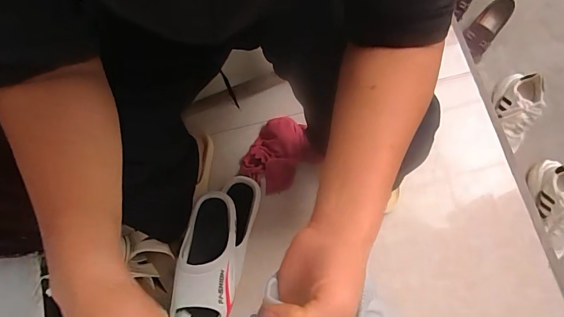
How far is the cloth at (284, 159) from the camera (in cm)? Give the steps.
Edges: (246, 176), (305, 125)
Physical size ~ 17.4 cm
Size in the image = sqrt((305 - 246)**2 + (176 - 125)**2) = 78 px
Focal length ~ 360 px
Distance from the camera = focal length * physical size / size in the image = 360 * 17.4 / 78 = 80.3 cm
